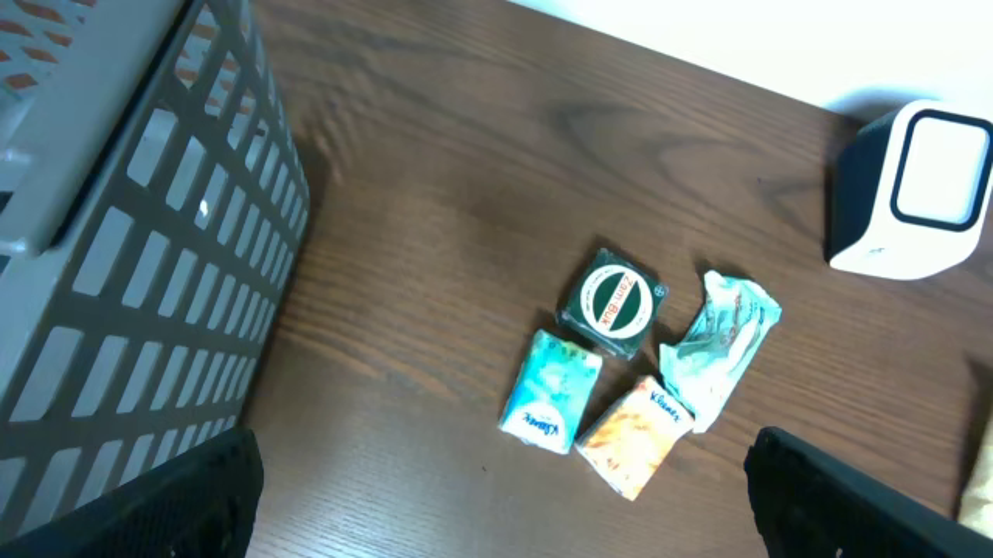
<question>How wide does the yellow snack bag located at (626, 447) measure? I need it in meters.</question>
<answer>0.050 m.</answer>
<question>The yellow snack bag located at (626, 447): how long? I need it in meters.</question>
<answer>0.074 m.</answer>
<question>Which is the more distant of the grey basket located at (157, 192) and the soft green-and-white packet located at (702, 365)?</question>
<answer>The soft green-and-white packet.</answer>
